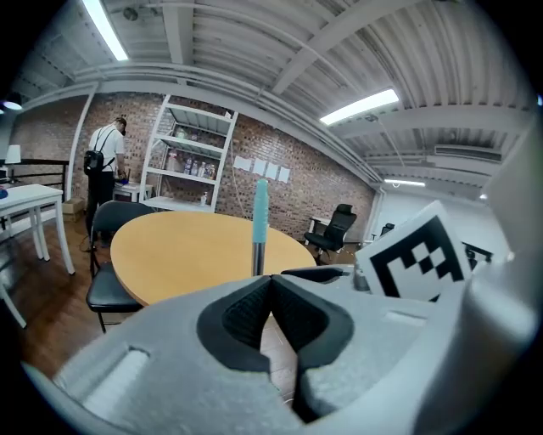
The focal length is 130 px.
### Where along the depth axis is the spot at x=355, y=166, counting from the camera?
329 centimetres

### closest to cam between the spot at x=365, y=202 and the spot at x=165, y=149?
The spot at x=165, y=149

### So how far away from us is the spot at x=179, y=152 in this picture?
172 centimetres

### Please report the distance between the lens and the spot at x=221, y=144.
198 centimetres

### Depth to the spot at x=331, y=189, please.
327 centimetres

